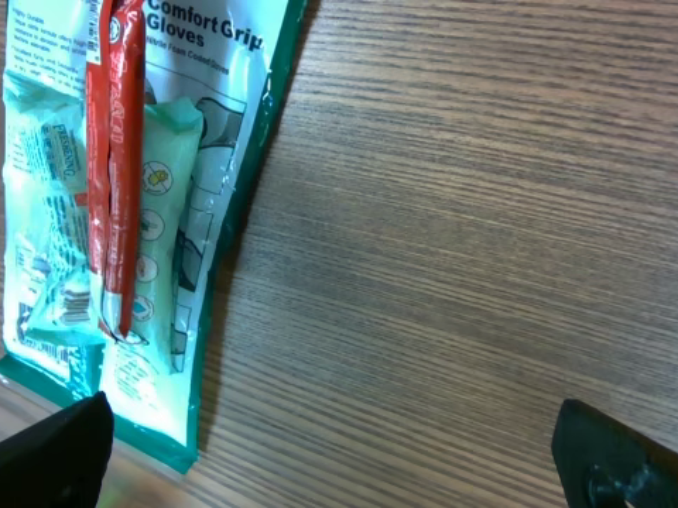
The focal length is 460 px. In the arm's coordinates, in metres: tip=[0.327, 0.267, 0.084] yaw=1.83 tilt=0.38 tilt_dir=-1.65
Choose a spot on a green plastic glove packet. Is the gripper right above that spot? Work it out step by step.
Green plastic glove packet: at (219, 61)
Spot straight below the gripper: (419, 274)
Offset right in the image: about -0.075 m
Offset up in the image: about 0.079 m
Image right, in the arm's axes = (cos(yaw), sin(yaw)) = (cos(1.83), sin(1.83)) = (-0.256, 0.967)
Image up, in the arm's axes = (-sin(yaw), cos(yaw)) = (-0.967, -0.256)
Move = offset right * image right + offset up * image up = -0.075 * (-0.256, 0.967) + 0.079 * (-0.967, -0.256) = (-0.057, -0.093) m
New position = tip + move = (0.327, 0.267) + (-0.057, -0.093) = (0.270, 0.174) m
Distance to move = sqrt((-0.057)^2 + (-0.093)^2) = 0.109 m
Lined up (within 0.02 m)? 0.109 >= 0.02, so no
